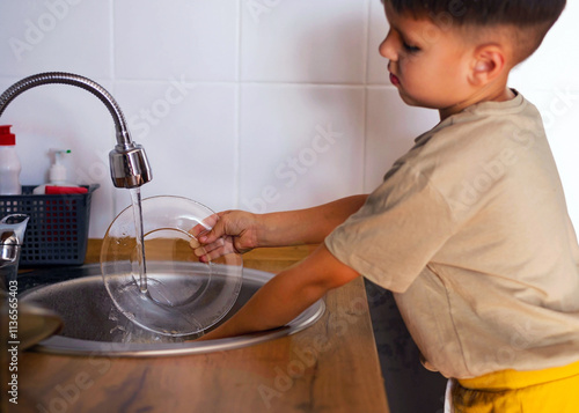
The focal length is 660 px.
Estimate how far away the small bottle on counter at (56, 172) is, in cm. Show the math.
Opposite edges: (32, 191), (87, 191)
Actual span ≈ 10.2 cm
Span in the image = 87 − 32 = 55 px
Depth = focal length × actual span ÷ span in the image = 660 × 10.2 ÷ 55 = 122.4 cm
